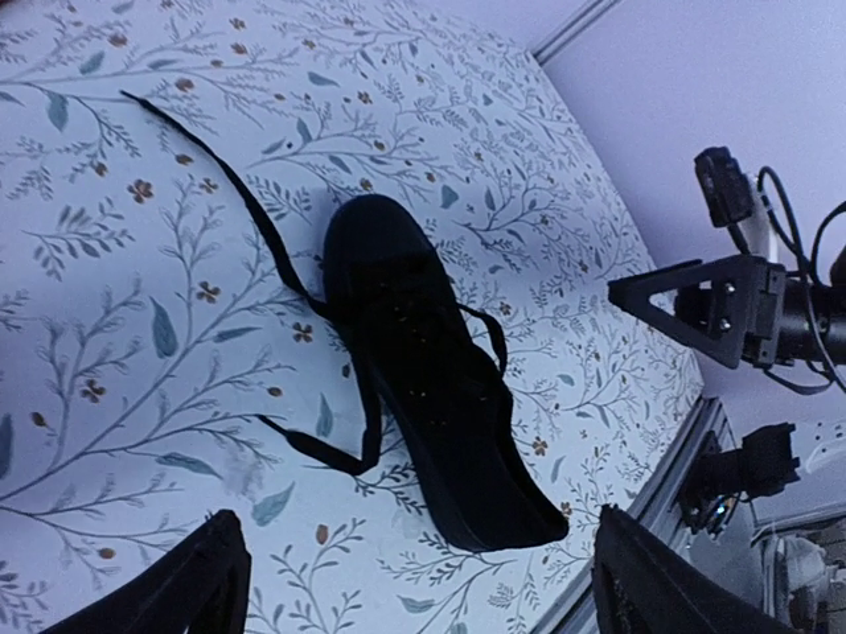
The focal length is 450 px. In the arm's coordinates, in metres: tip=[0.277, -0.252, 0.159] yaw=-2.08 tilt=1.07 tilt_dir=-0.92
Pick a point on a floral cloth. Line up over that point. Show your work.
Floral cloth: pixel (153, 330)
Going straight down, the gripper lands at: (243, 524)
Error right in the picture ~ -0.063 m
Error up in the picture ~ 0.092 m
Picture right, in the arm's axes = (cos(yaw), sin(yaw)) = (cos(-2.08), sin(-2.08)) = (-0.487, -0.873)
Picture up, in the arm's axes = (-sin(yaw), cos(yaw)) = (0.873, -0.487)
Move = error right * picture right + error up * picture up = -0.063 * (-0.487, -0.873) + 0.092 * (0.873, -0.487) = (0.111, 0.010) m
Target = tip + move = (0.277, -0.252) + (0.111, 0.010) = (0.388, -0.242) m
Distance to move = sqrt(0.111**2 + 0.010**2) = 0.111 m
Lined up already (within 0.02 m)? 0.111 >= 0.02, so no
